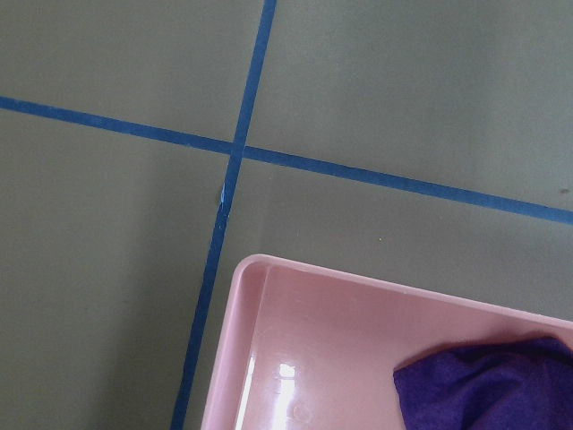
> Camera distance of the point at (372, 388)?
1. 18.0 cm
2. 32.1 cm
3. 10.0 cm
2
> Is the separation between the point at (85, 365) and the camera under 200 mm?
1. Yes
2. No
2
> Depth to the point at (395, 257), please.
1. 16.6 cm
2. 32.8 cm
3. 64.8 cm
2
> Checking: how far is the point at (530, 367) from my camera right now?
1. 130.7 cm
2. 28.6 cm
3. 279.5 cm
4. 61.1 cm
2
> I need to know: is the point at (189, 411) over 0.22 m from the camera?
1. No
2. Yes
2
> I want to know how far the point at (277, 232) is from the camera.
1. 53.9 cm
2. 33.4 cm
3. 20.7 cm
2
